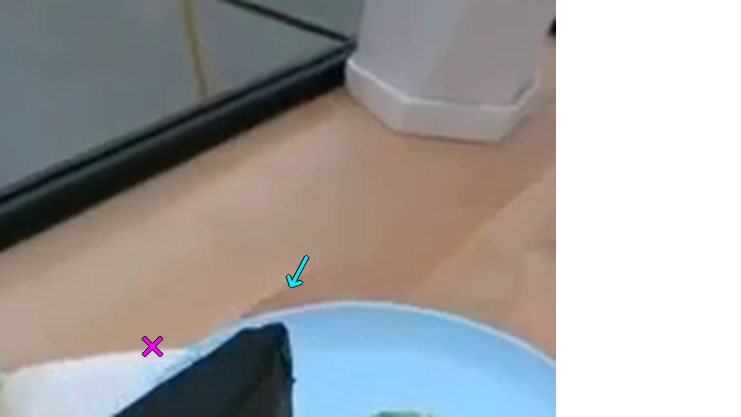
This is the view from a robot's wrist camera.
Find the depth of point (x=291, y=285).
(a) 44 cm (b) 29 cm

(a)

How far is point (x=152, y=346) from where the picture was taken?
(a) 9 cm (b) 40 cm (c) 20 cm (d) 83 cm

(b)

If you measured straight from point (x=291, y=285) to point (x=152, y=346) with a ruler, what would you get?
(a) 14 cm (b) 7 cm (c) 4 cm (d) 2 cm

(b)

